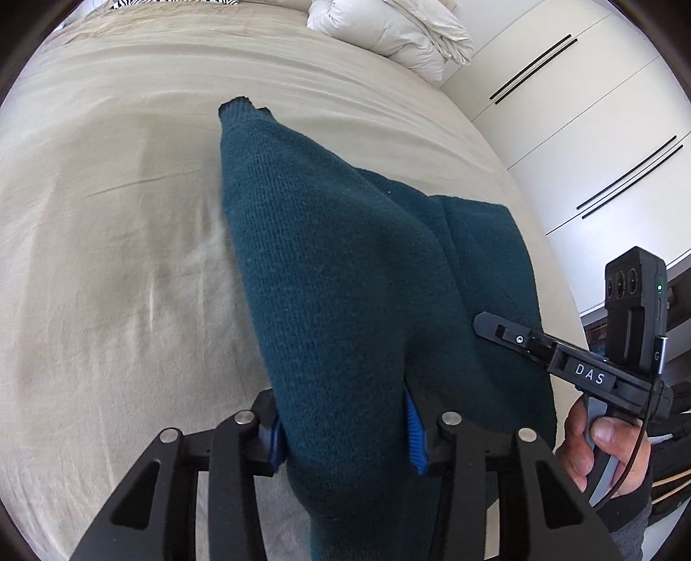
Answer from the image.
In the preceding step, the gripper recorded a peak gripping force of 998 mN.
Input: Which one is more distant from the lens: the teal knit garment at pixel (345, 268) or the spot at (534, 134)? Reply in plain English.
Output: The spot at (534, 134), it's more distant.
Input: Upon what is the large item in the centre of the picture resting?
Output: It is resting on a beige sheet.
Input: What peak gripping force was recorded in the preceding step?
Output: 998 mN
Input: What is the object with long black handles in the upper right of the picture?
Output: White cabinetry
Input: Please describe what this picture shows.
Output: A dark teal knit garment lies on a beige-covered surface resembling a bed, with black gripper jaws in the foreground and a hand holding a second gripper device marked "DAS" at the right.
